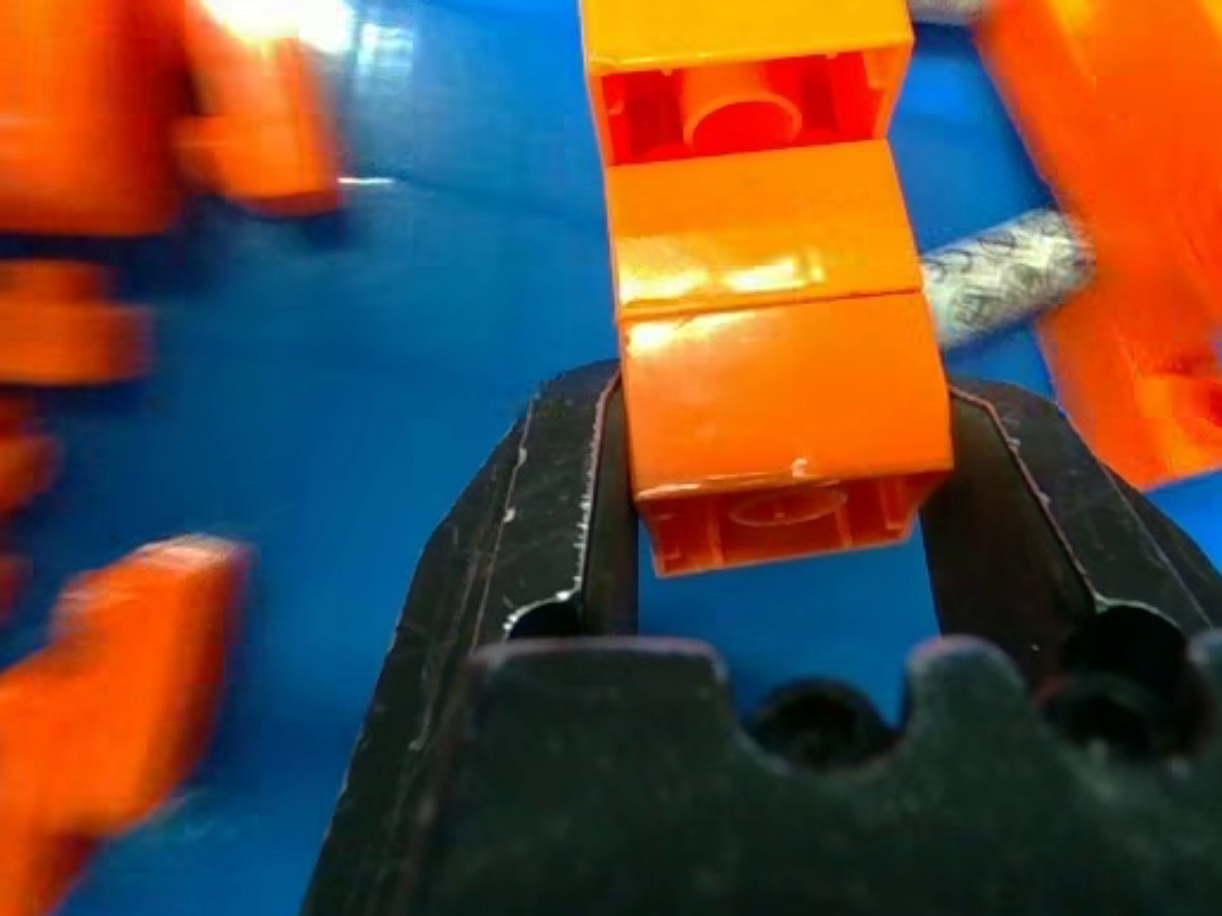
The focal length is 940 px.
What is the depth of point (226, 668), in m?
0.116
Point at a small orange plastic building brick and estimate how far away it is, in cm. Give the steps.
Position in the image: (81, 736)
Edges: (22, 662), (160, 805)
Size in the image = √((160 - 22)² + (805 - 662)²) = 199 px
Physical size ≈ 2.2 cm
Distance = focal length · physical size / size in the image = 940 · 2.2 / 199 = 10.4 cm
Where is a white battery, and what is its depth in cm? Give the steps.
Position in the image: (993, 278)
Edges: (988, 231), (1023, 319)
Size in the image = √((1023 - 988)² + (319 - 231)²) = 95 px
Physical size ≈ 1.4 cm
Distance = focal length · physical size / size in the image = 940 · 1.4 / 95 = 13.9 cm
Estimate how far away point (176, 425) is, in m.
0.116
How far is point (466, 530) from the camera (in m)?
0.076
